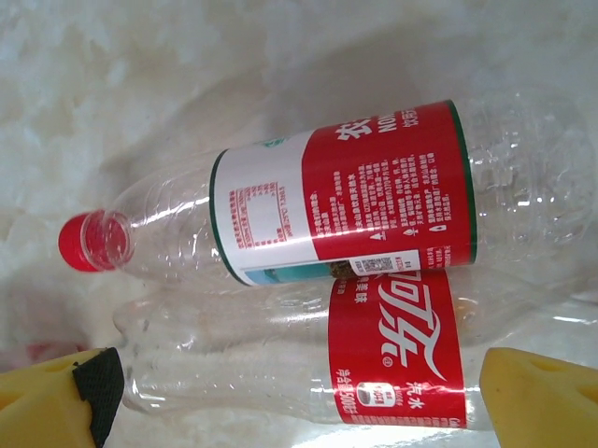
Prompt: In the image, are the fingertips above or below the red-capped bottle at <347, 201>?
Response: The fingertips appear below the red-capped bottle at <347, 201> in the image.

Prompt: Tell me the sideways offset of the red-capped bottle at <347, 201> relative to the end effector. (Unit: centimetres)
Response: It's 1.6cm to the right.

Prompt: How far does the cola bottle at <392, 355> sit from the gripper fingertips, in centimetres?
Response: It measures 4.9cm.

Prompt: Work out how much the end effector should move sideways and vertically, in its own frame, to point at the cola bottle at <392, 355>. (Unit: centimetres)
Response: Move 3.2cm to the right and 2.4cm down.

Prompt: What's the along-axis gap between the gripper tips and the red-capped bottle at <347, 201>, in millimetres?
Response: The red-capped bottle at <347, 201>: 46mm.

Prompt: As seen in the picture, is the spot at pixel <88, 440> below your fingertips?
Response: Yes.

